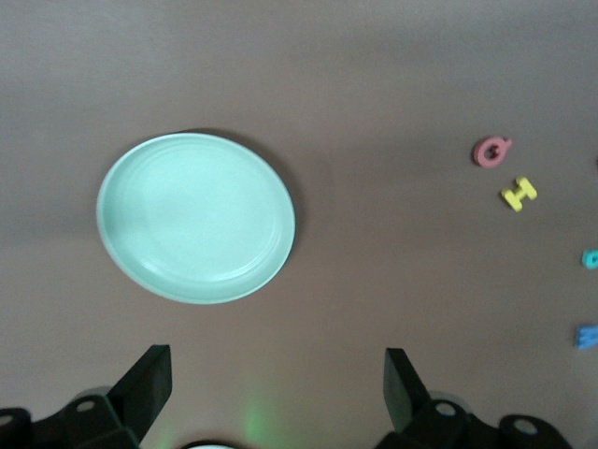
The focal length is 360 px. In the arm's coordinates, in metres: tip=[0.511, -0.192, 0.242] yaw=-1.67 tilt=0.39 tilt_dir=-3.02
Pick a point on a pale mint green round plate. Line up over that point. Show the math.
Pale mint green round plate: pixel (196, 217)
Going straight down, the gripper lands at: (270, 185)
Offset right in the image ≈ -0.083 m
Offset up in the image ≈ -0.036 m
Image right, in the arm's axes = (cos(yaw), sin(yaw)) = (cos(-1.67), sin(-1.67)) = (-0.099, -0.995)
Image up, in the arm's axes = (-sin(yaw), cos(yaw)) = (0.995, -0.099)
Move = offset right × image right + offset up × image up = -0.083 × (-0.099, -0.995) + (-0.036) × (0.995, -0.099) = (-0.028, 0.086) m
New position = tip + move = (0.511, -0.192) + (-0.028, 0.086) = (0.483, -0.106) m
Length of the move = √((-0.028)² + 0.086²) = 0.090 m
Lined up to begin with (within 0.02 m)? 0.090 ≥ 0.02, so no
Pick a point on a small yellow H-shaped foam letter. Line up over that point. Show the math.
Small yellow H-shaped foam letter: pixel (514, 196)
Going straight down, the gripper lands at: (270, 185)
Offset right in the image ≈ 0.281 m
Offset up in the image ≈ -0.031 m
Image right, in the arm's axes = (cos(yaw), sin(yaw)) = (cos(-1.67), sin(-1.67)) = (-0.099, -0.995)
Image up, in the arm's axes = (-sin(yaw), cos(yaw)) = (0.995, -0.099)
Move = offset right × image right + offset up × image up = 0.281 × (-0.099, -0.995) + (-0.031) × (0.995, -0.099) = (-0.059, -0.277) m
New position = tip + move = (0.511, -0.192) + (-0.059, -0.277) = (0.452, -0.469) m
Length of the move = √((-0.059)² + (-0.277)²) = 0.283 m
Lined up to begin with (within 0.02 m)? 0.283 ≥ 0.02, so no
